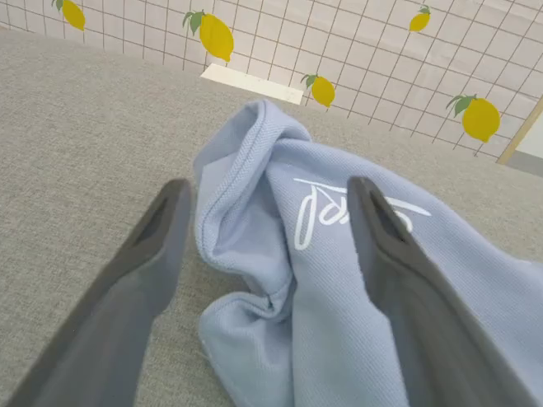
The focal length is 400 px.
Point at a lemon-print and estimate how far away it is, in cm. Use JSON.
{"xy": [216, 35], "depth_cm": 87.0}
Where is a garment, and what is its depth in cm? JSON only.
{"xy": [297, 339], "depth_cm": 14.5}
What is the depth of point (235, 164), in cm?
16.1
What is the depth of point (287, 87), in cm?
89.5
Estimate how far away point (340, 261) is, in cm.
15.0
